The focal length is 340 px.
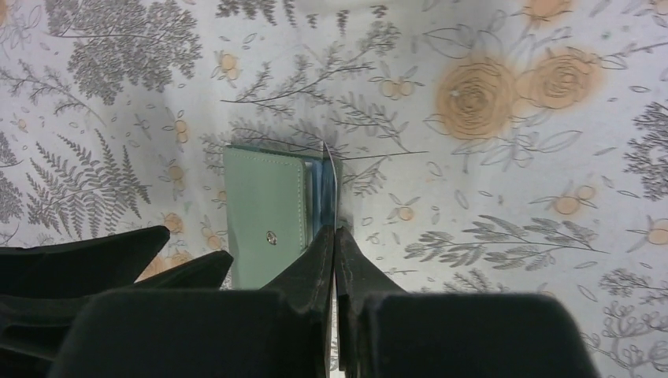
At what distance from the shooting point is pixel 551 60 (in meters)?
0.17

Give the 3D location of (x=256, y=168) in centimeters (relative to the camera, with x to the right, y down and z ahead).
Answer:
(-5.0, -1.5, 21.2)

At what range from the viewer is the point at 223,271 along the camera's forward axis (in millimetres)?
215

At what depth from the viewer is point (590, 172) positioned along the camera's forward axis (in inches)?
7.08

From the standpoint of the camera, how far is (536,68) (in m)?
0.17

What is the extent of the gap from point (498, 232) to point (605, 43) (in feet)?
0.36

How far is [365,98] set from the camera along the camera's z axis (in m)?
0.20

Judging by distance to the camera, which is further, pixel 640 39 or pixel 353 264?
pixel 640 39

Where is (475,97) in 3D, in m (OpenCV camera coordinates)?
(0.075, -0.052, 0.185)

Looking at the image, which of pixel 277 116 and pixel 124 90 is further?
pixel 124 90

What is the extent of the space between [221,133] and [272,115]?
0.04m

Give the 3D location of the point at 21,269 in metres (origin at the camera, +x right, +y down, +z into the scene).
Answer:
(-0.173, 0.042, 0.184)

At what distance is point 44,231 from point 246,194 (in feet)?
0.81

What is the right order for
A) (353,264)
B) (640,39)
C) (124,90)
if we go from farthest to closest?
(124,90) → (640,39) → (353,264)

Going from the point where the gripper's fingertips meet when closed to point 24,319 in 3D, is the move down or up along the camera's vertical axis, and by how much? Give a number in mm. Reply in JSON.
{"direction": "down", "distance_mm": 26}

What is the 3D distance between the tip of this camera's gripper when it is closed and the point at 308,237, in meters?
0.06

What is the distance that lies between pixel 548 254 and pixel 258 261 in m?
0.18

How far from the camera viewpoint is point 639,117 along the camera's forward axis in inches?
6.57

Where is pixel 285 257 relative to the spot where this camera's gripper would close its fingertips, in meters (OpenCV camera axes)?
(-0.032, 0.022, 0.067)

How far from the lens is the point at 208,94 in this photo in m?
0.23

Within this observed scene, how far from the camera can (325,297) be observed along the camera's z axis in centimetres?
7.6

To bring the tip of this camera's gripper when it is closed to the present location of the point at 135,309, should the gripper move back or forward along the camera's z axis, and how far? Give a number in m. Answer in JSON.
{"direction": "back", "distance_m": 0.117}

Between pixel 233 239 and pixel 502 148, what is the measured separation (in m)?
0.18

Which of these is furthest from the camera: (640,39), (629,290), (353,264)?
(629,290)

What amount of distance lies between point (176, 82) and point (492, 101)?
0.20 m

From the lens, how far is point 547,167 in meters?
0.18

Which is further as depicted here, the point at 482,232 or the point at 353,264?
the point at 482,232
